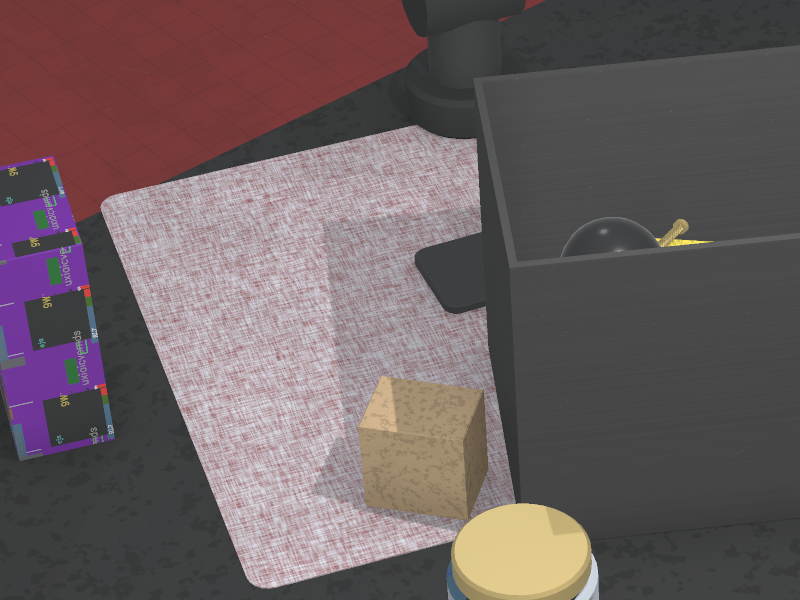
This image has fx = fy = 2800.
<question>Say which is nearer to the lens: the spot at pixel 180,6 or the box at 424,447.</question>
<answer>The box at 424,447 is closer to the camera.</answer>
<question>which is deeper the spot at pixel 251,36 or the spot at pixel 774,323</question>
<answer>That would be the spot at pixel 251,36.</answer>
<question>Along the viewing direction, how far away is the bolt at 674,232 in feet? Roughly is fine.</question>
<answer>Around 6 feet.</answer>
<question>If I drew a straight line from the spot at pixel 180,6 to the box at 424,447, how long would it be in feet? Roughly is fine.</question>
<answer>roughly 6 feet</answer>
<question>How far back from the lens is the spot at pixel 539,236 in feet? Roughly is fine.</question>
<answer>That's 6 feet.</answer>
